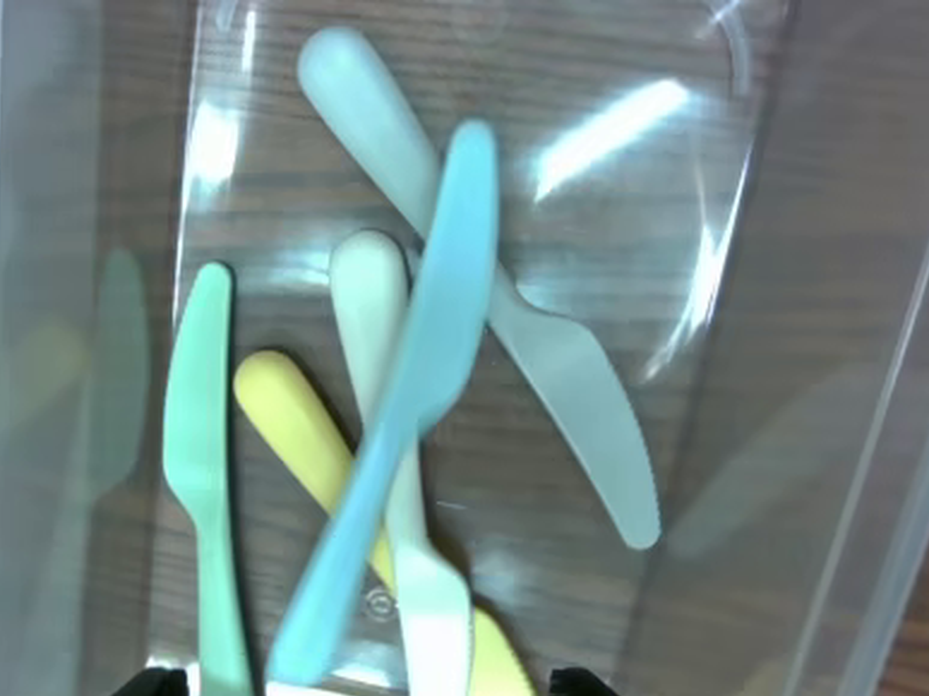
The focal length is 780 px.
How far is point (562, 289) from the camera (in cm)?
22.7
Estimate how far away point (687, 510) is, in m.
0.237
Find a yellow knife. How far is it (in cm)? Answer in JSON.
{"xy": [282, 406], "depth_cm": 23.7}
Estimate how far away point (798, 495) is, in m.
0.231
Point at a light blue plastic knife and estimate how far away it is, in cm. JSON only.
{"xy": [447, 310], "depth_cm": 22.2}
